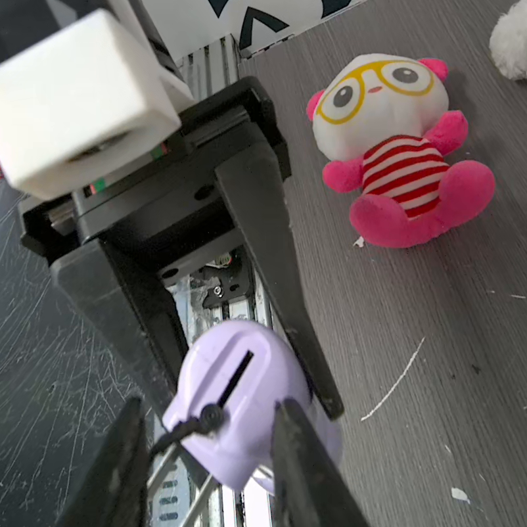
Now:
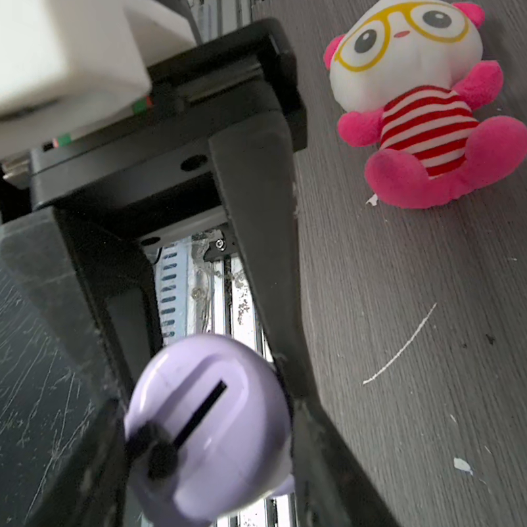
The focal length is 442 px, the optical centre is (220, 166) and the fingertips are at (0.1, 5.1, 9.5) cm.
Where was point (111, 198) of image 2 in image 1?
[139, 230]
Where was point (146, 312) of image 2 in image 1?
[175, 334]
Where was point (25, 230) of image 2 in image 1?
[78, 259]
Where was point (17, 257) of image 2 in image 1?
[73, 282]
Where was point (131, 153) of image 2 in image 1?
[154, 190]
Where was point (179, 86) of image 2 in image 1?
[186, 135]
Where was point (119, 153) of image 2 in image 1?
[145, 191]
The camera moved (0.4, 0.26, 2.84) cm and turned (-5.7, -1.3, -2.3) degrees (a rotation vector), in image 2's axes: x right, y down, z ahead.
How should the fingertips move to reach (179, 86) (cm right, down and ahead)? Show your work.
In image 1: (186, 135)
Lens distortion: small, but non-square pixels can throw off triangulation
Depth by eye ≈ 13.0 cm
Right of the camera ≈ -1.2 cm
Down from the camera ≈ -2.2 cm
From the fingertips = (right, down, depth) - fingertips = (-1.2, -2.2, 13.0) - (0.1, 5.1, 9.5) = (-1.3, -7.3, 3.5) cm
If I closed now, would that point be between the fingertips? no
